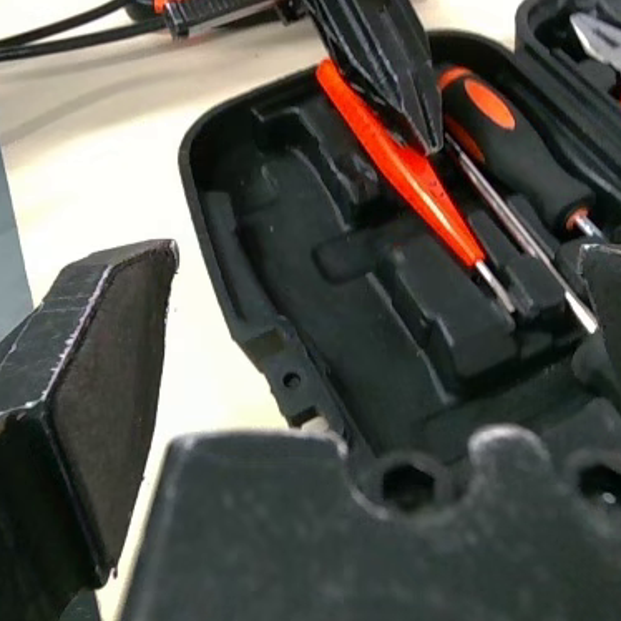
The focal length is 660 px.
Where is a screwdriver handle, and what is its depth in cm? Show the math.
Location: (497, 136)
Edge pixels: (488, 169), (531, 126)
Apparent span = sqrt((531 - 488)^2 + (169 - 126)^2) = 61 px
Real span ≈ 2.3 cm
Distance from the camera = focal length * real span / apparent span = 660 * 2.3 / 61 = 24.9 cm
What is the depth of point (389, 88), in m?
0.23
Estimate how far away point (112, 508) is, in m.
0.07
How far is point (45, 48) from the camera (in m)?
0.32
